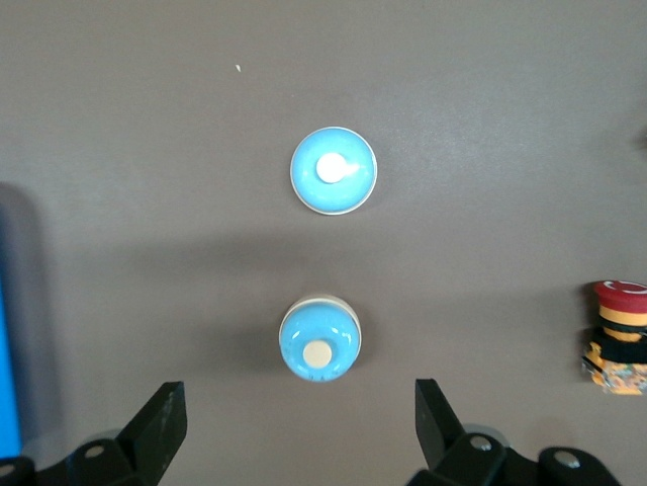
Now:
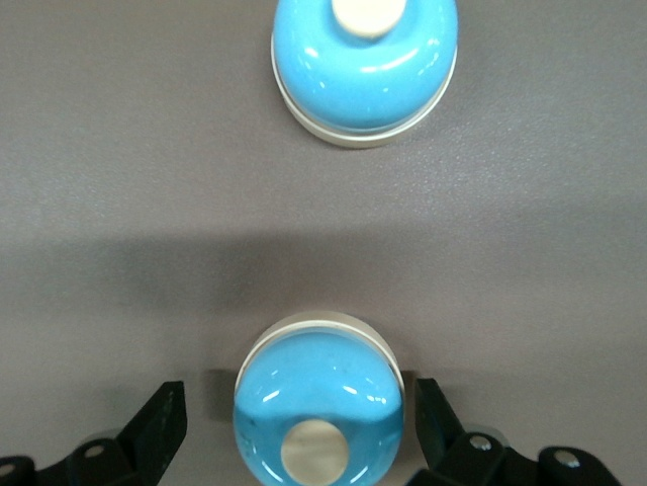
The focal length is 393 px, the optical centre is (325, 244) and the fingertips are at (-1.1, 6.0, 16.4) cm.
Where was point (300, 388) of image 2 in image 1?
[310, 329]
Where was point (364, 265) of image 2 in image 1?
[339, 271]
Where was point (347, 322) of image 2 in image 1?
[332, 299]
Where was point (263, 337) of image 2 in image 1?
[291, 308]
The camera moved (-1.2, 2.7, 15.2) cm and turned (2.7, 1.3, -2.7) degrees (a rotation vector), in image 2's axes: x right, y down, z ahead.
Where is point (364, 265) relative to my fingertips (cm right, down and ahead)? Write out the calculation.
Same point in image 1: (339, 271)
Lens distortion: small
With the camera's turn undone = (339, 271) rotated by (-2.7, -1.3, 2.7) degrees = (328, 290)
Shift in x = 328 - 364 = -36 px
Pixels from centre = 328 - 325 = 3 px
Depth = (focal length × move right - pixels from centre × move ahead) / shift = (393 × (-1.2) - 3 × 15.2) / (-36) = (-471.6 - 45.6) / (-36) = -517.2 / (-36) = 14.4 cm
Right of the camera = (x - centre x) × depth / focal length = (364 - 325) × 14.4 / 393 = 1.4 cm
Down from the camera = (y - centre y) × depth / focal length = (265 - 244) × 14.4 / 393 = 0.8 cm
Offset = (right, down, depth) - fingertips = (1.4, 0.8, 14.4) - (-1.1, 6.0, 16.4) = (2.5, -5.2, -2.0) cm
Between the fingers? no
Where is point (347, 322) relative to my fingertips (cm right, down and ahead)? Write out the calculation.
Same point in image 1: (332, 299)
Lens distortion: small
With the camera's turn undone = (332, 299) rotated by (-2.7, -1.3, 2.7) degrees = (320, 318)
Shift in x = 320 - 347 = -27 px
Pixels from centre = 320 - 325 = -5 px
Depth = (focal length × move right - pixels from centre × move ahead) / shift = (393 × (-1.2) - (-5) × 15.2) / (-27) = (-471.6 - (-76)) / (-27) = -395.6 / (-27) = 14.7 cm
Right of the camera = (x - centre x) × depth / focal length = (347 - 325) × 14.7 / 393 = 0.8 cm
Down from the camera = (y - centre y) × depth / focal length = (322 - 244) × 14.7 / 393 = 2.9 cm
Offset = (right, down, depth) - fingertips = (0.8, 2.9, 14.7) - (-1.1, 6.0, 16.4) = (1.9, -3.1, -1.7) cm
Between the fingers? no
